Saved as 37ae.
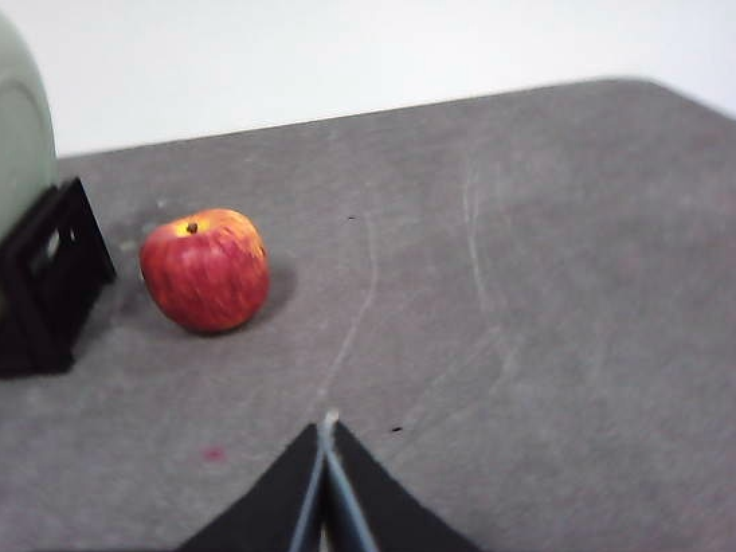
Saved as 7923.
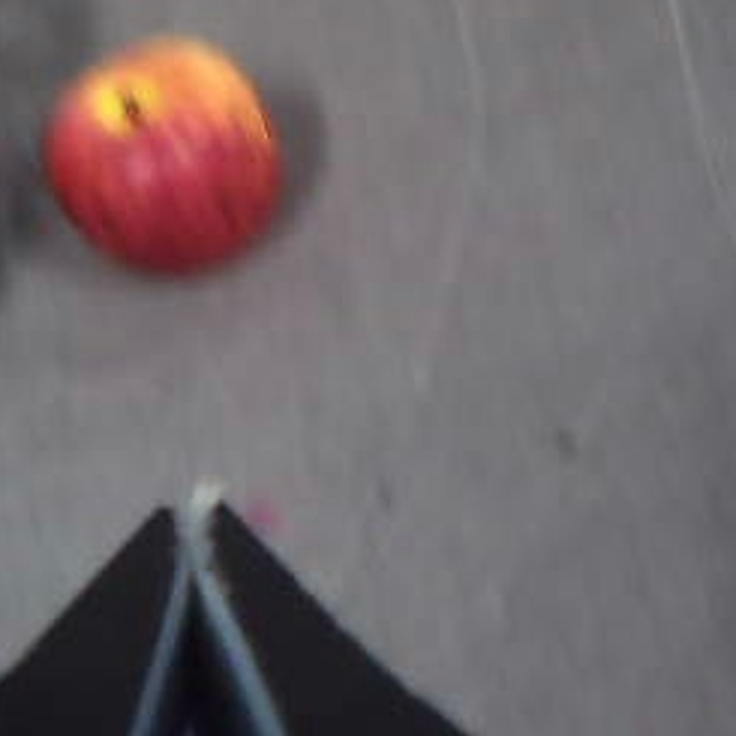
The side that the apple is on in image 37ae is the left.
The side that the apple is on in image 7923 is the left.
